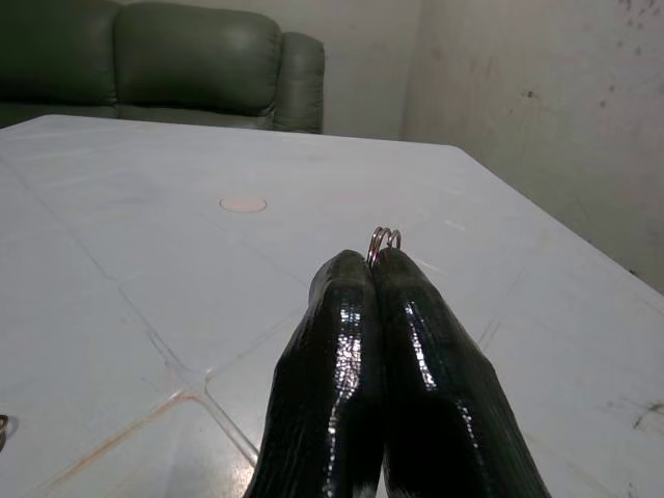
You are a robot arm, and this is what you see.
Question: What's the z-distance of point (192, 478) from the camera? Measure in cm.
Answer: 17.1 cm

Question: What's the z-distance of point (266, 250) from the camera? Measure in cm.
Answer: 36.0 cm

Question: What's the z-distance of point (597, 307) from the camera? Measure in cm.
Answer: 33.5 cm

